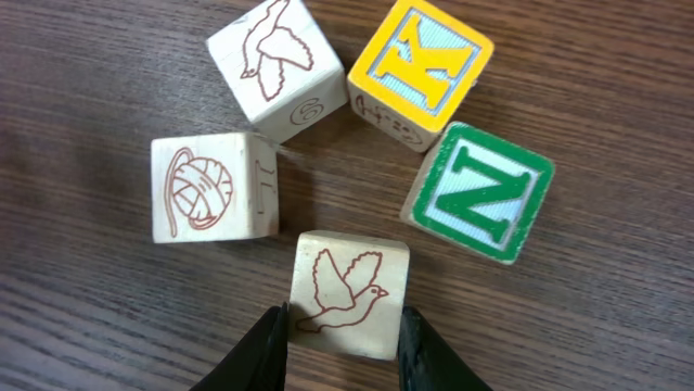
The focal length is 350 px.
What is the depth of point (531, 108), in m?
0.120
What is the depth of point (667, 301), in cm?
11.3
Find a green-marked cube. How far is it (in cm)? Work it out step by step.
Position in the image: (473, 202)
Edge pixels: (455, 244), (500, 139)
Size in pixels = √((500 - 455)² + (244 - 139)²) = 114 px
Physical size ≈ 3.0 cm
Depth = focal length × physical size / size in pixels = 350 × 3.0 / 114 = 9.2 cm
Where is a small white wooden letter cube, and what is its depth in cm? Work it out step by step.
Position in the image: (350, 266)
Edge pixels: (339, 352), (355, 236)
Size in pixels = √((355 - 339)² + (352 - 236)²) = 117 px
Physical size ≈ 3.1 cm
Depth = focal length × physical size / size in pixels = 350 × 3.1 / 117 = 9.3 cm
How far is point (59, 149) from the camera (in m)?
0.136
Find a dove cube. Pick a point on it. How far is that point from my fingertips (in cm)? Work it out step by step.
Where the fingertips would meet: pixel (342, 324), depth ≈ 9.5 cm
Dove cube: pixel (271, 50), depth ≈ 9.8 cm
Forward = object depth - fingertip depth = 9.8 - 9.5 = 0.3 cm
Right of the fingertips ≈ -2.0 cm
Down from the fingertips ≈ -7.5 cm
Total distance = √(forward² + right² + down²) = √(0.3² + (-2.0)² + (-7.5)²) = 7.8 cm
